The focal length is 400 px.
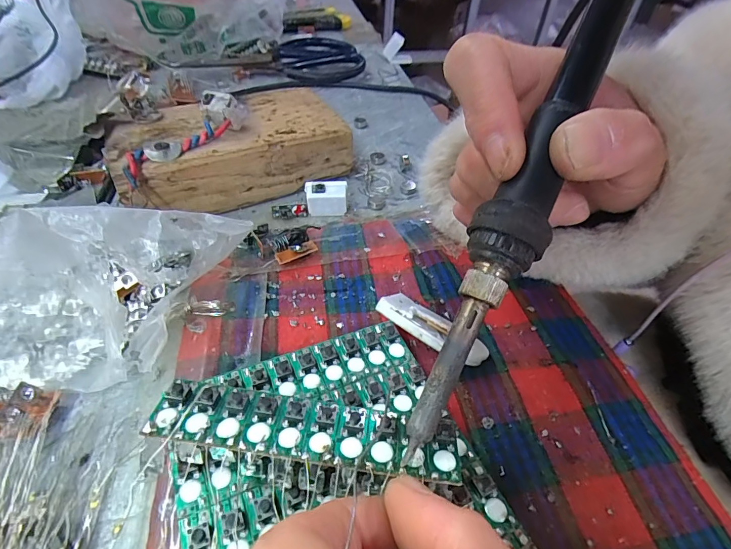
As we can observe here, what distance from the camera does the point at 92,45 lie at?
416mm

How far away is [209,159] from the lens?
0.747 ft

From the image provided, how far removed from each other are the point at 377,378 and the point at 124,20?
16.41 inches

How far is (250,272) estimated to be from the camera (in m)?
0.209

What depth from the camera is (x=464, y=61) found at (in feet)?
0.413

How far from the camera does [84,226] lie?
15.8 cm

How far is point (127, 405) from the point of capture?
0.162m

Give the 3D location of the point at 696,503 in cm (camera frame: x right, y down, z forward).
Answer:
(11.7, 8.1, 14.0)

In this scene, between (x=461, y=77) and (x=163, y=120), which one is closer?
(x=461, y=77)

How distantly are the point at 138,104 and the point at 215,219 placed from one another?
245mm

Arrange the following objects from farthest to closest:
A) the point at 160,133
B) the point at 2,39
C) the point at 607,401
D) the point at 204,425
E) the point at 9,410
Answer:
the point at 2,39
the point at 160,133
the point at 607,401
the point at 9,410
the point at 204,425

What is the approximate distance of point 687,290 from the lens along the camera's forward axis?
17.2 cm

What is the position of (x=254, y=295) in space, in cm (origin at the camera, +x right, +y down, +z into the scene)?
(-5.6, 1.1, 20.1)

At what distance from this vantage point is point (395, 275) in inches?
8.54

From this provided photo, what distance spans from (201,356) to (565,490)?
152mm

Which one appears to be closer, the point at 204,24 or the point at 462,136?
the point at 462,136

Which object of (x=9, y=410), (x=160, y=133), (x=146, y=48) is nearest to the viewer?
(x=9, y=410)

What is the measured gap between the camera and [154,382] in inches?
6.65

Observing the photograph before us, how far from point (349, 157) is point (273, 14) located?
34.6 centimetres

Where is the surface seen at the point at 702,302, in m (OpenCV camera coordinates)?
(0.140, 0.012, 0.165)

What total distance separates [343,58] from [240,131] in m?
0.249

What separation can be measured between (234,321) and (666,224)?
0.183 metres

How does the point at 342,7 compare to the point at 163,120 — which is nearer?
the point at 163,120
